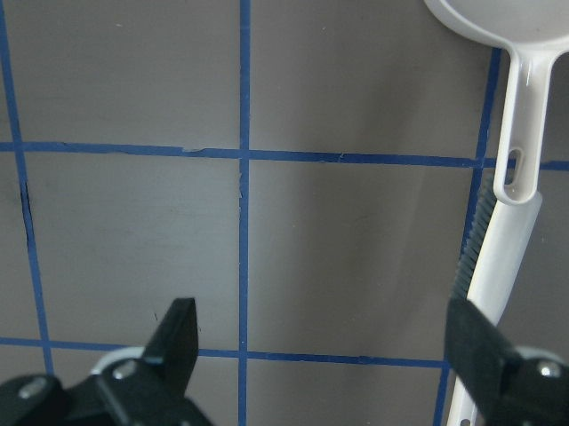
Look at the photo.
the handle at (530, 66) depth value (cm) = 33.5
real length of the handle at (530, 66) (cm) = 12.9
